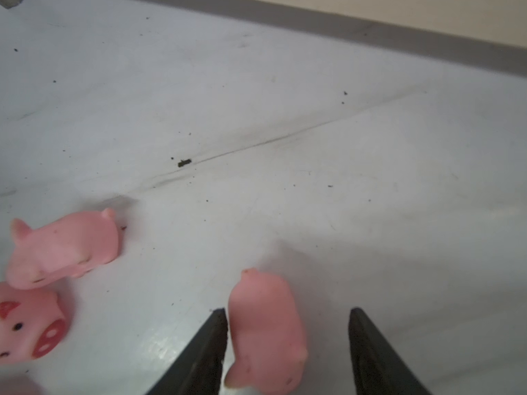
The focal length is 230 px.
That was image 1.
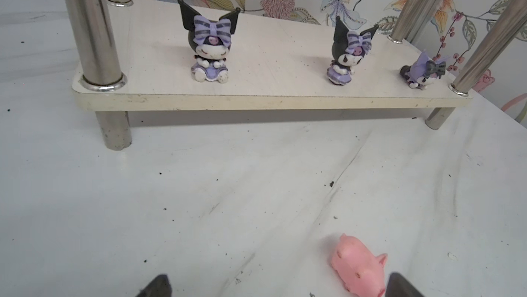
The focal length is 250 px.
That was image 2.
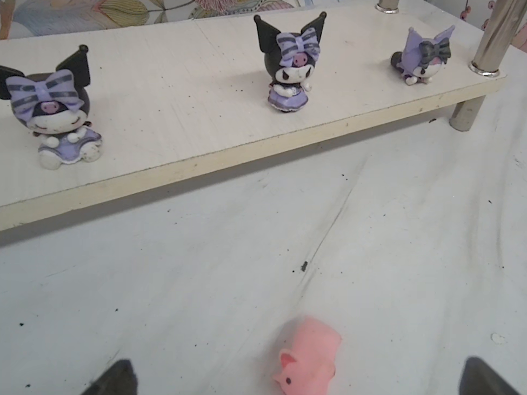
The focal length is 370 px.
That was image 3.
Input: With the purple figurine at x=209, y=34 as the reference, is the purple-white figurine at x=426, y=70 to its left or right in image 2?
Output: right
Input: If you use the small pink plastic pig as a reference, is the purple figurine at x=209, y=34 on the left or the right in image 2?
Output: left
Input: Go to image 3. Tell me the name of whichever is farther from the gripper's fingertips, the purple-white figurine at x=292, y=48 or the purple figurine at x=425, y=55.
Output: the purple figurine
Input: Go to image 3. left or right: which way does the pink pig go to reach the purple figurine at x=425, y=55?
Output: right
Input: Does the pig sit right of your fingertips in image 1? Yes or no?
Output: no
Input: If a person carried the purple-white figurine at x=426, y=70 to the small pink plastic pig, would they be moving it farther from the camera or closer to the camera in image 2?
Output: closer
